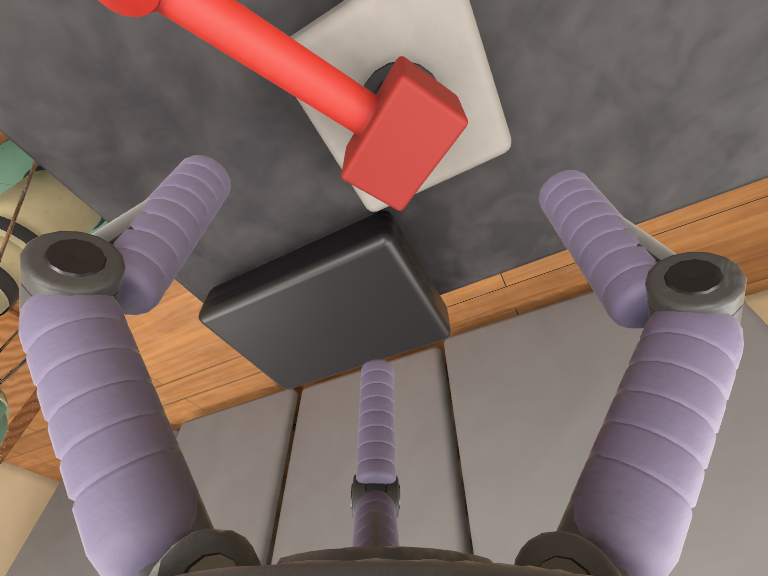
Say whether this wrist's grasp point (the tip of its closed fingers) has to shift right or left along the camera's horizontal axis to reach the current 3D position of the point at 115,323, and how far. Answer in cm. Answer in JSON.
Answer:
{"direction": "left", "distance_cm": 4.3}

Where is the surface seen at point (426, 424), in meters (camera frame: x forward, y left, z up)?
(1.338, -0.146, -0.470)

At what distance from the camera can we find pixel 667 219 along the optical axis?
1226mm

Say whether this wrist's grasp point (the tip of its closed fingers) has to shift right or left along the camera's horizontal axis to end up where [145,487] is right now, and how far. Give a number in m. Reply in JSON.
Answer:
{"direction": "left", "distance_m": 0.031}

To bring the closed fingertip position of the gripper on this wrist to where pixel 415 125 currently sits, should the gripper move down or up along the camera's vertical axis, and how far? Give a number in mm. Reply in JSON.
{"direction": "up", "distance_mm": 69}

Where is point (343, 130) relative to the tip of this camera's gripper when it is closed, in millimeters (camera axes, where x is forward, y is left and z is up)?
(137, 27, 100)

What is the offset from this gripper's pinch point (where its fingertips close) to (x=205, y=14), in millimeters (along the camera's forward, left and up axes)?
(35, 75, 107)

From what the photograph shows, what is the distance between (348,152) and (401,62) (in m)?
0.051

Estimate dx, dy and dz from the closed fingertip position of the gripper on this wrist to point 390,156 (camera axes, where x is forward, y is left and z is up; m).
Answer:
(0.067, -0.004, 0.058)

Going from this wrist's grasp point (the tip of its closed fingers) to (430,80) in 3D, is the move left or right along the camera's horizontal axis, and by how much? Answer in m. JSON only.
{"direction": "right", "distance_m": 0.024}

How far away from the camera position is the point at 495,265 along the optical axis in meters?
0.400

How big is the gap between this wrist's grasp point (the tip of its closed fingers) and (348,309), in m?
0.247

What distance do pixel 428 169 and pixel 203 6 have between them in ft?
0.394

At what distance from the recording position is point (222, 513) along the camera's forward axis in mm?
1461

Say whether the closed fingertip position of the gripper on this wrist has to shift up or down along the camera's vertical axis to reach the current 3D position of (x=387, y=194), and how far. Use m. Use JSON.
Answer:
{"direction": "up", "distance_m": 0.042}

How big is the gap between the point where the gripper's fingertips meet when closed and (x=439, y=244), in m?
0.260

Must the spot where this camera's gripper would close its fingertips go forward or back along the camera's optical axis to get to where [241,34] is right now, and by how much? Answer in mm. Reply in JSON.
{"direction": "forward", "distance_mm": 40}

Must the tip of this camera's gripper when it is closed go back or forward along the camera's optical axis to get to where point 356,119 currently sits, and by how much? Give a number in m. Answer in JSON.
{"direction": "forward", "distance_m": 0.064}

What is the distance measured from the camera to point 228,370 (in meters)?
1.777
